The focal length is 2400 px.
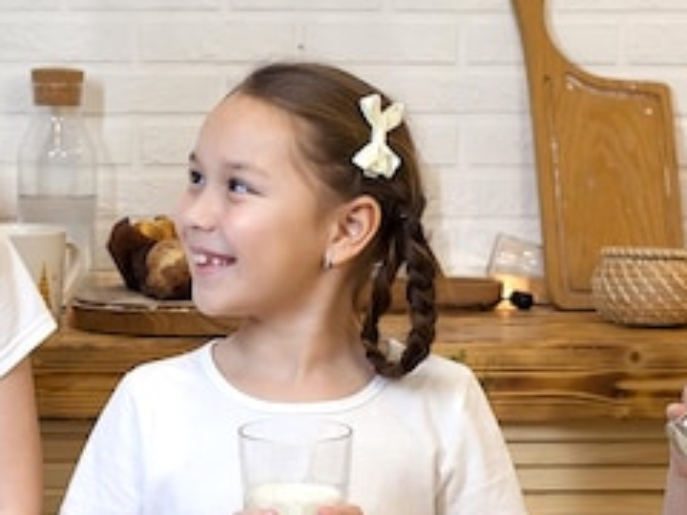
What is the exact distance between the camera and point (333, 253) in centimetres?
234

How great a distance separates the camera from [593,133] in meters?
3.78

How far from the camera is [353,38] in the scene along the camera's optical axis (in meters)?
3.79

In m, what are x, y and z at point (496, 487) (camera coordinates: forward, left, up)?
(2.34, -0.15, -0.22)

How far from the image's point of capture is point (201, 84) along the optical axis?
3.77 m

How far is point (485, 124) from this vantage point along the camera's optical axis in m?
3.83

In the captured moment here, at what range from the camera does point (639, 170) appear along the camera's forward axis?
3.77m

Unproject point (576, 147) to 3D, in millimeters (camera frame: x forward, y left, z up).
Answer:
(3766, -365, 172)

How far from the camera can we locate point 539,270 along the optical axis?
12.5ft

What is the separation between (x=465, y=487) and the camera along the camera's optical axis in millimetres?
2334

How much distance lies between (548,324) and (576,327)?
0.17 ft

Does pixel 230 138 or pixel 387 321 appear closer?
pixel 230 138

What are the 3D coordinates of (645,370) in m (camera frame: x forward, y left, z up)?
(3.31, -0.42, -0.16)

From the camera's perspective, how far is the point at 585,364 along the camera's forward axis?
10.8ft

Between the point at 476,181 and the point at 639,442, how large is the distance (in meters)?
0.63

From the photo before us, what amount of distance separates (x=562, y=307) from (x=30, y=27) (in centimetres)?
94

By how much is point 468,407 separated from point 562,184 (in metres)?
1.42

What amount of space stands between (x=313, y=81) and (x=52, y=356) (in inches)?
39.6

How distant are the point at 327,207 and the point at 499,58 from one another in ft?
5.05

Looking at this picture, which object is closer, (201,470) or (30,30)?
(201,470)

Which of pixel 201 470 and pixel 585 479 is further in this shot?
pixel 585 479
